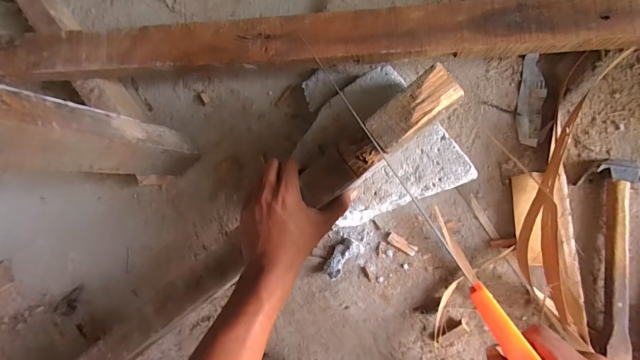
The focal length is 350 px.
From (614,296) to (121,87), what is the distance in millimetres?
765

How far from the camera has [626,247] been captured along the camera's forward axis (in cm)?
40.9

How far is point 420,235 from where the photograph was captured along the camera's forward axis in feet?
1.590

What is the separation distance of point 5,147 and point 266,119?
0.300m

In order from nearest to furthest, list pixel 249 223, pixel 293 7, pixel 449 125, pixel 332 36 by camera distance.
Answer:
pixel 249 223 → pixel 332 36 → pixel 449 125 → pixel 293 7

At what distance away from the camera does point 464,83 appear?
47.5 cm

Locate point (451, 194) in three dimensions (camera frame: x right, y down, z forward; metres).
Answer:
(0.186, 0.020, 0.476)

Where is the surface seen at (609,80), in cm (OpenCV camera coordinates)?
(39.1, -13.4, 43.6)

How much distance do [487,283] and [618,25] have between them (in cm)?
35.4

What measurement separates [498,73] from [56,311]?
2.504 feet

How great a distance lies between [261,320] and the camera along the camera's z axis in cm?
32.3

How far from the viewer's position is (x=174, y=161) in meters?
0.506

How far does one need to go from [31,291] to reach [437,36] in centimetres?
74.1

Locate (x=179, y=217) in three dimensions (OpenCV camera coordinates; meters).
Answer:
(-0.220, 0.058, 0.563)

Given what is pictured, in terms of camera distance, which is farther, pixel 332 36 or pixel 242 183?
pixel 242 183

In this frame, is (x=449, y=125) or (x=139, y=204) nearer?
(x=449, y=125)

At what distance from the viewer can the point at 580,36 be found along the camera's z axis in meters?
0.380

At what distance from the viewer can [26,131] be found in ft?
0.986

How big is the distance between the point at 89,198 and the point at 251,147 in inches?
11.24

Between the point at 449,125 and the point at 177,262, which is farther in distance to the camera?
the point at 177,262

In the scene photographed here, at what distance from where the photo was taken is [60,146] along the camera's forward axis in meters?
0.341

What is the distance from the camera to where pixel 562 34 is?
381mm

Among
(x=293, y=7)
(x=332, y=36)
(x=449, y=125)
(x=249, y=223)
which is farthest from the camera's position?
(x=293, y=7)
